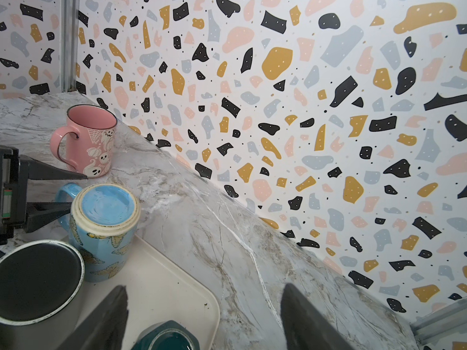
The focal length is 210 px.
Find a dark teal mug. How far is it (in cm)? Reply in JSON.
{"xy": [165, 343], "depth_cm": 19.7}
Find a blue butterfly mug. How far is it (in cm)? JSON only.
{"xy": [104, 222], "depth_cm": 25.7}
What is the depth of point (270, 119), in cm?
51.4
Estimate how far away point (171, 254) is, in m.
0.399
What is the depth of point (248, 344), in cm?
33.6
